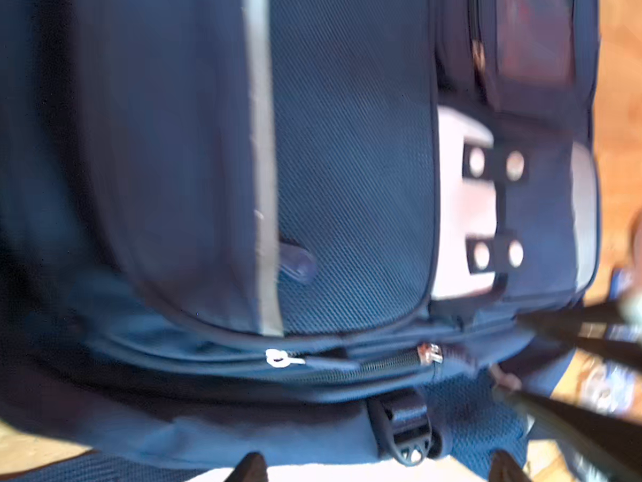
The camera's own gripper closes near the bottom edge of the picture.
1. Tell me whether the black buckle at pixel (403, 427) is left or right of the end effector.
It's right for the black buckle at pixel (403, 427).
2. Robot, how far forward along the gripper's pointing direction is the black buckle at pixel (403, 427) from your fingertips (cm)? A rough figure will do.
7 centimetres along the approach axis.
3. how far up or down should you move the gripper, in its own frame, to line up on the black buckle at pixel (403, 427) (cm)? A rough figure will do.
The gripper should go 7 centimetres down.
